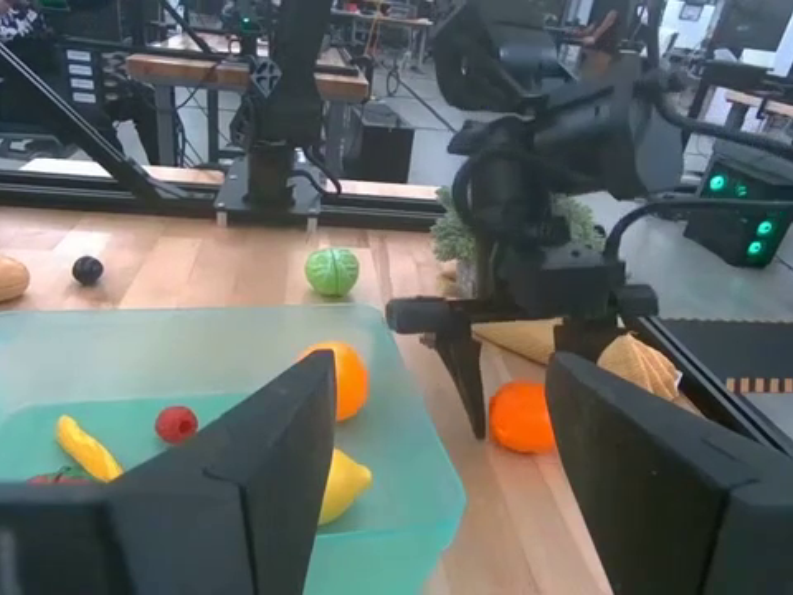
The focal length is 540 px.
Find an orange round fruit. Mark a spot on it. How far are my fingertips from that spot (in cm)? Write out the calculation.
Where the fingertips would meet: at (433, 384), depth ≈ 10.9 cm
Orange round fruit: at (521, 423), depth ≈ 35.5 cm
Forward = object depth - fingertip depth = 35.5 - 10.9 = 24.6 cm
Right of the fingertips ≈ 8.2 cm
Down from the fingertips ≈ 6.9 cm
Total distance = √(forward² + right² + down²) = √(24.6² + 8.2² + 6.9²) = 26.8 cm
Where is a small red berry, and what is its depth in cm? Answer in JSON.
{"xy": [175, 422], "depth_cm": 33.2}
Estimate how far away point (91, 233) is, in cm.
57.8
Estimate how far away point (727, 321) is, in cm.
242.0
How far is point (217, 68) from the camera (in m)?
1.730
